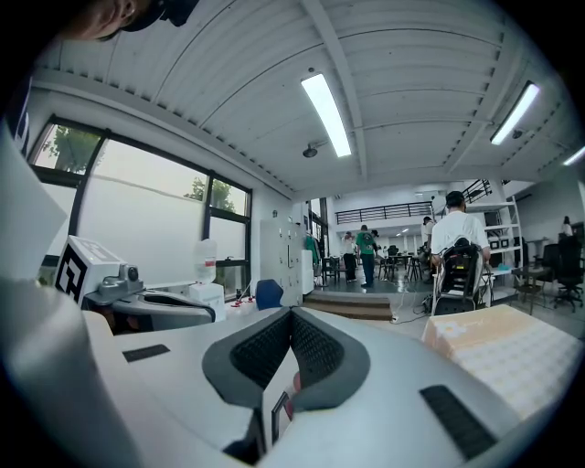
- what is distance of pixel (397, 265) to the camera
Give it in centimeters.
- 363.8 centimeters
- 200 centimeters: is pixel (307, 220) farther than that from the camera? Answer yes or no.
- yes
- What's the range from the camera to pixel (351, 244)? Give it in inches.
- 152.4 inches
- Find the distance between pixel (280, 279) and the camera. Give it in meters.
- 2.193 meters
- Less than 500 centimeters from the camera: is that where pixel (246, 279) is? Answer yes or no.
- yes
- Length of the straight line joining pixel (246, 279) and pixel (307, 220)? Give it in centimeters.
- 264.5 centimeters
